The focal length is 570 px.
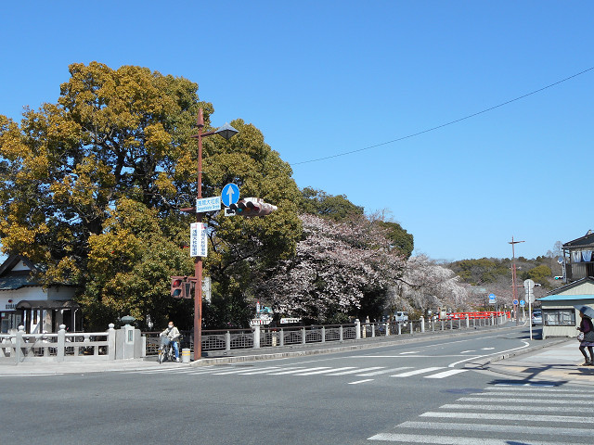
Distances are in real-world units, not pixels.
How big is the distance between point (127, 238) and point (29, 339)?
6.87 meters

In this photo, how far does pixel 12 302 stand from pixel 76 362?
10805 millimetres

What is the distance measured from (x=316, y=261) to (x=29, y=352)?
19740 millimetres

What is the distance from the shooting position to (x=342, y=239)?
42.3 metres

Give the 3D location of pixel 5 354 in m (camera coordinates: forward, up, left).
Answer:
(25.55, -5.91, 13.04)

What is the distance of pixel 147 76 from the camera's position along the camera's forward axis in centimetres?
2811

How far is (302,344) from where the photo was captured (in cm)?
3406

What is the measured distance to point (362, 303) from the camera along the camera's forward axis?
45250 millimetres

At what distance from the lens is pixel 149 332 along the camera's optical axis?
86.7 feet

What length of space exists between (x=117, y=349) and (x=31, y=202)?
8354mm

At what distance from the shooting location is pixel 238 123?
31922 millimetres

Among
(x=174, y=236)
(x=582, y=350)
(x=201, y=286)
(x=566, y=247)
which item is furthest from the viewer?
(x=566, y=247)

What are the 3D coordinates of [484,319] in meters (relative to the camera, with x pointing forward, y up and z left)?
(65.00, -11.03, -21.36)

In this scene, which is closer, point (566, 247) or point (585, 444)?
point (585, 444)

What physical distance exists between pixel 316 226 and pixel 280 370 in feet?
73.1

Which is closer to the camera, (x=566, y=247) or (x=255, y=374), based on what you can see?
(x=255, y=374)

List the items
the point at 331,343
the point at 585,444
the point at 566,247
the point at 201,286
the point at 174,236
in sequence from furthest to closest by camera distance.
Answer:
the point at 566,247
the point at 331,343
the point at 174,236
the point at 201,286
the point at 585,444

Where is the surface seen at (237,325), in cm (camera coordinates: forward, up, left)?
(3503, -634, 367)

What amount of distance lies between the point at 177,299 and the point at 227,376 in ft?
40.2

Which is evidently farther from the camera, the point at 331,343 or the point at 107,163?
the point at 331,343

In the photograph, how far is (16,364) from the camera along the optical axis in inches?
909

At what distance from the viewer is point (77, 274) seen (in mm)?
26828

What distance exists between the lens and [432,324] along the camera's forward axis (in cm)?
5084
